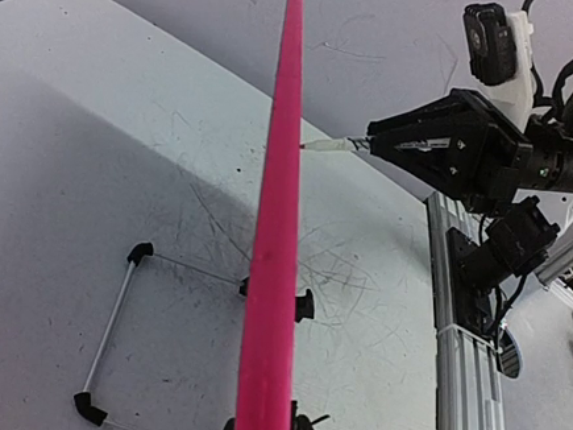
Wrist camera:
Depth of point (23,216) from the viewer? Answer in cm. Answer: around 32 cm
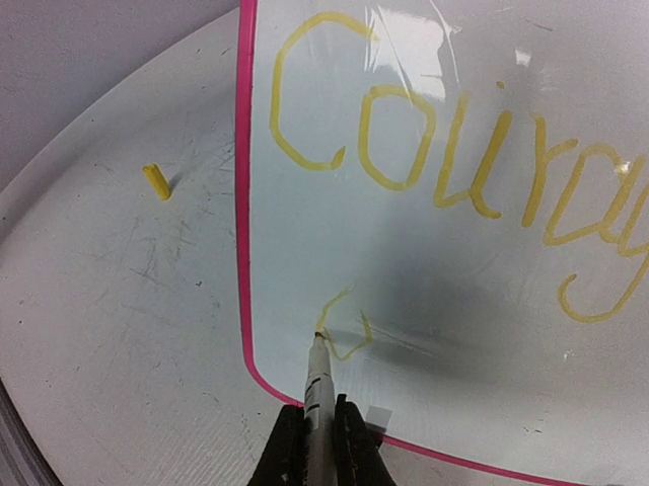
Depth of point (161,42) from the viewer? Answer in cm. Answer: around 55 cm
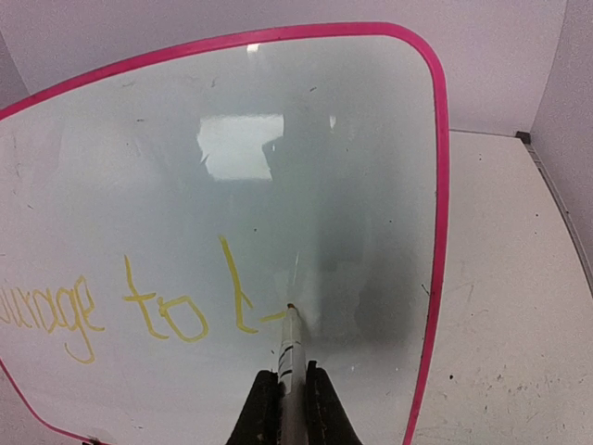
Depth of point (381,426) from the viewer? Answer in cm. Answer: around 17 cm
